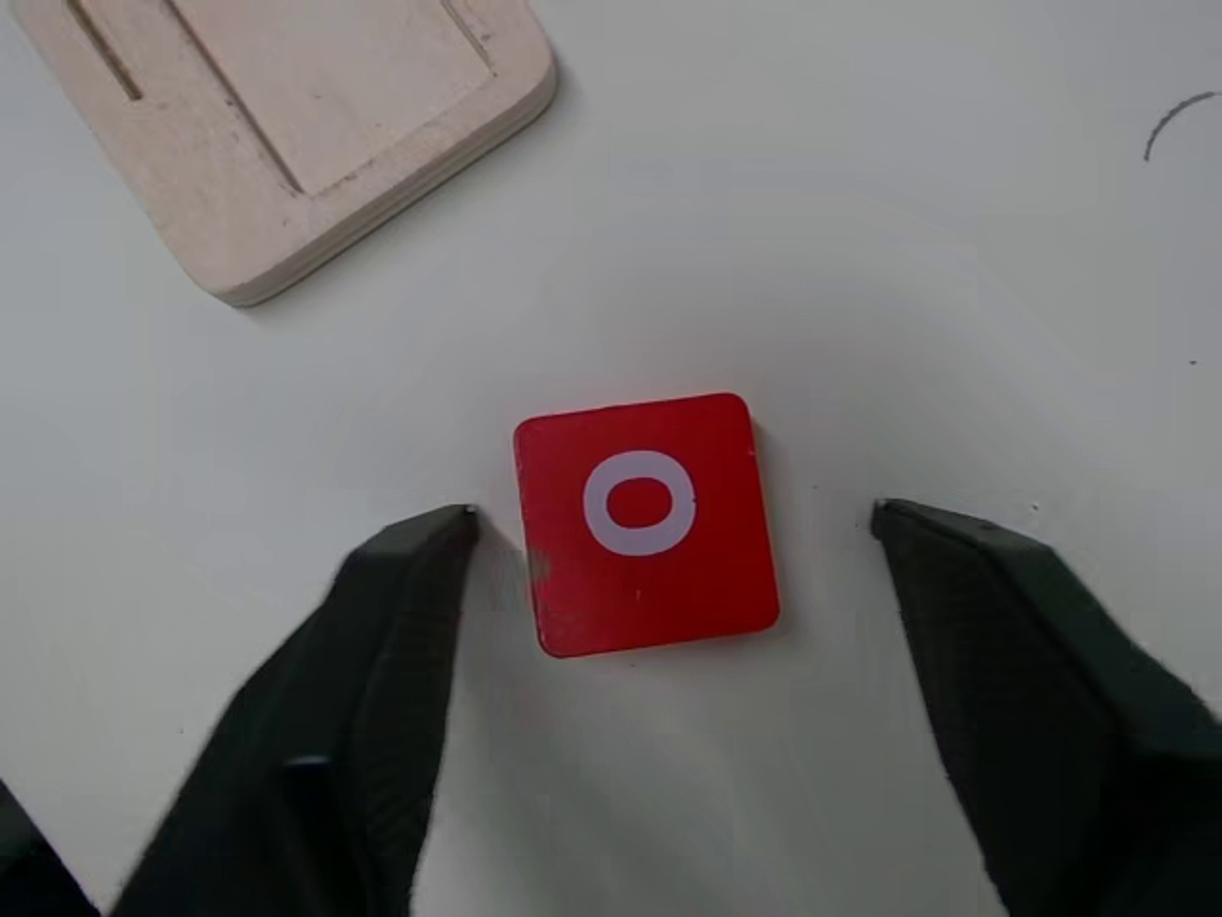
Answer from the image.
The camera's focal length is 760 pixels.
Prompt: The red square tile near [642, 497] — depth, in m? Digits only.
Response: 0.104

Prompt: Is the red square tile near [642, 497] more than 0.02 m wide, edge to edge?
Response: Yes.

